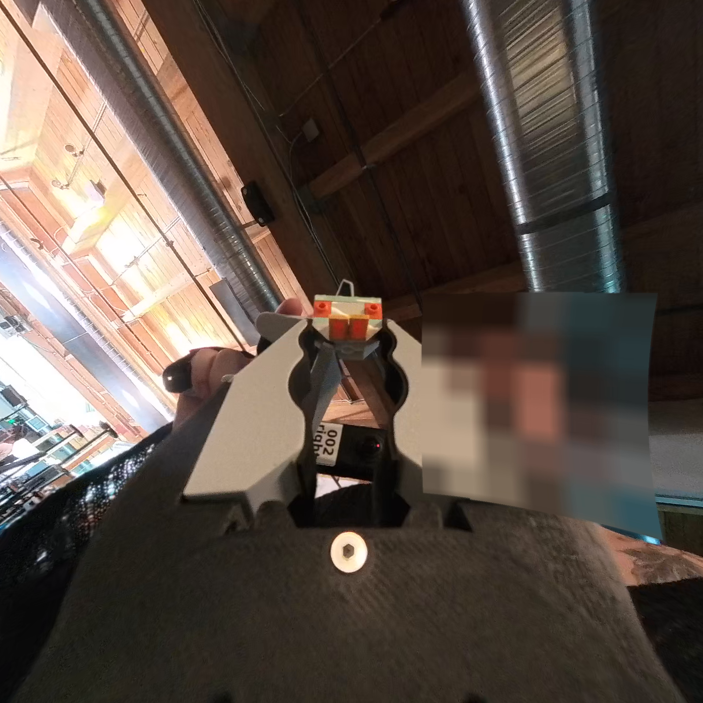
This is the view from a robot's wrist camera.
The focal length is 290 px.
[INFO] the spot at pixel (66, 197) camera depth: 4.39 meters.
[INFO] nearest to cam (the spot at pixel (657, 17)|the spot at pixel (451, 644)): The spot at pixel (451, 644).
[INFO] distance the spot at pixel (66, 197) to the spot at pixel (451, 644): 6.53 meters.
